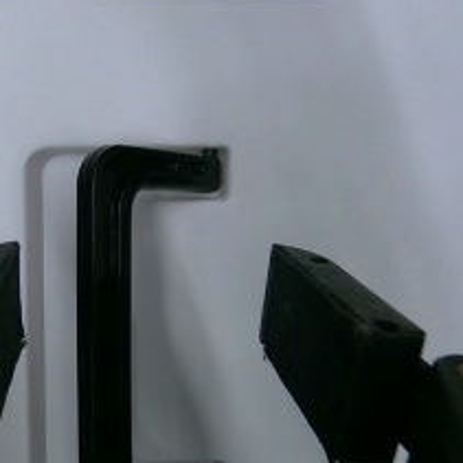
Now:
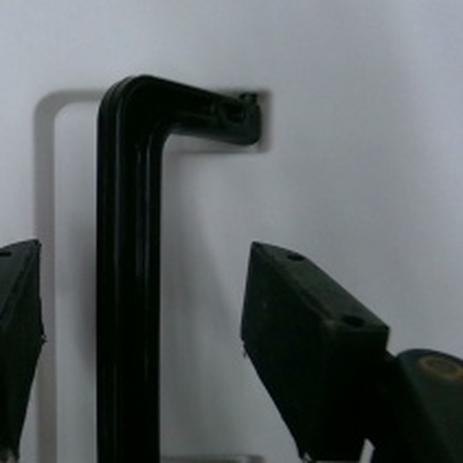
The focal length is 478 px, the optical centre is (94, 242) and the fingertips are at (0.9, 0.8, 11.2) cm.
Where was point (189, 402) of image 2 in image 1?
[162, 412]
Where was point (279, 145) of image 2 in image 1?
[237, 192]
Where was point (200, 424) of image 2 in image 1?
[169, 432]
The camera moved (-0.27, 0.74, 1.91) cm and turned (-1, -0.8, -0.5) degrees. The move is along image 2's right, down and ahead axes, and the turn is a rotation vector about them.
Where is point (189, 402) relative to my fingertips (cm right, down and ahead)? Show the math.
Match in image 1: (162, 412)
Lens distortion: small
Corrected for the turn = (162, 412) rotated by (1, 0.8, 0.5) degrees = (167, 404)
Disparity in x = 167 - 189 = -22 px
Pixels from centre = 167 - 94 = 73 px
Depth = (focal length × move right - pixels from centre × move ahead) / disparity = (478 × (-0.27) - 73 × 1.91) / (-22) = (-129.06 - 139.43) / (-22) = -268.49 / (-22) = 12.2 cm
Right of the camera = (x - centre x) × depth / focal length = (189 - 94) × 12.2 / 478 = 2.4 cm
Down from the camera = (y - centre y) × depth / focal length = (402 - 242) × 12.2 / 478 = 4.1 cm
From the fingertips = (right, down, depth) - fingertips = (2.4, 4.1, 12.2) - (0.9, 0.8, 11.2) = (1.5, 3.3, 1.0) cm
Between the fingers? no
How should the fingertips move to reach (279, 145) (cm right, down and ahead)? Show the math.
Match in image 1: (237, 192)
Lens distortion: small
Corrected for the turn = (237, 192) rotated by (1, 0.8, 0.5) degrees = (245, 185)
Disparity in y = 185 - 145 = 40 px
Pixels from centre = 185 - 242 = -57 px
Depth = (focal length × move down - pixels from centre × move ahead) / disparity = (478 × 0.74 - (-57) × 1.91) / 40 = (353.72 - (-108.87)) / 40 = 462.59 / 40 = 11.6 cm
Right of the camera = (x - centre x) × depth / focal length = (279 - 94) × 11.6 / 478 = 4.5 cm
Down from the camera = (y - centre y) × depth / focal length = (145 - 242) × 11.6 / 478 = -2.4 cm
From the fingertips = (right, down, depth) - fingertips = (4.5, -2.4, 11.6) - (0.9, 0.8, 11.2) = (3.6, -3.2, 0.4) cm
Between the fingers? no
